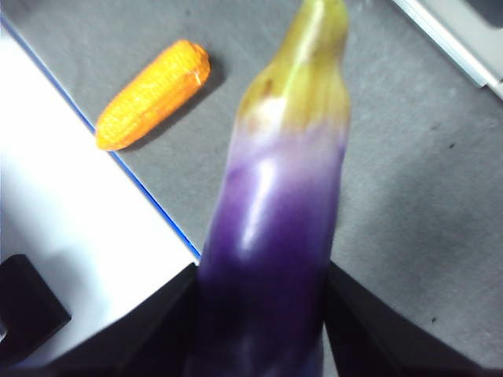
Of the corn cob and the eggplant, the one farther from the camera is the corn cob.
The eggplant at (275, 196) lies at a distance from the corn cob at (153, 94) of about 0.27 metres.
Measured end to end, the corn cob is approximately 0.14 metres.
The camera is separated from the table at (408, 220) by 0.34 metres.
